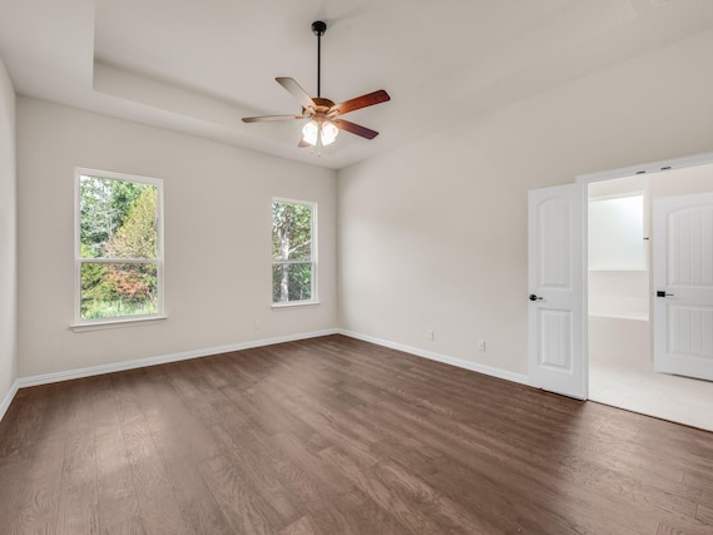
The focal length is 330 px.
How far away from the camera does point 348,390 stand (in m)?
3.35

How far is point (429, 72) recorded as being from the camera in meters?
3.48

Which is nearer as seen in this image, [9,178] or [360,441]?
[360,441]

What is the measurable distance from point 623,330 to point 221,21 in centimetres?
565

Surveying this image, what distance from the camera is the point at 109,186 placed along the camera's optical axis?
149 inches

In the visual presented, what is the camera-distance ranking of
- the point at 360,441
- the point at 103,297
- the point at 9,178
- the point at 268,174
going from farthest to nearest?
the point at 268,174 > the point at 103,297 > the point at 9,178 > the point at 360,441

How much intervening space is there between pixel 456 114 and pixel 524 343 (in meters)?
2.72

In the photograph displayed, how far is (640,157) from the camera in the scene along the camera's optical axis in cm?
292

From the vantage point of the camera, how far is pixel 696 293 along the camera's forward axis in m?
3.75

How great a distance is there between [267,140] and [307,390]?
3310mm

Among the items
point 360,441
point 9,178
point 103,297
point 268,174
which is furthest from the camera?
point 268,174

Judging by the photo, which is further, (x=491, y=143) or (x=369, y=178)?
(x=369, y=178)

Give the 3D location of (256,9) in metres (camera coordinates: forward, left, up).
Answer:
(2.54, 0.79, 2.02)

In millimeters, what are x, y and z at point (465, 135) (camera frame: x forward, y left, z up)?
(4086, -1326, 1614)

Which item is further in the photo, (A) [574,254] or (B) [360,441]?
(A) [574,254]

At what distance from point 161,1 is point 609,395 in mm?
5203

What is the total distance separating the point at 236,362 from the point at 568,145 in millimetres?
4464

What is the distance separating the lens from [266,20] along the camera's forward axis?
2657mm

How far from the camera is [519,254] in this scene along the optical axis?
12.0 ft

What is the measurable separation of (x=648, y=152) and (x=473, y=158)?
1.60 m

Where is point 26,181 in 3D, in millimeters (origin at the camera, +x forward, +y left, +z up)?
(3254, 3429, 895)

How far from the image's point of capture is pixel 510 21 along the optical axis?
9.11 ft

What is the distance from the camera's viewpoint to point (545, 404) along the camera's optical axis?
3086 millimetres
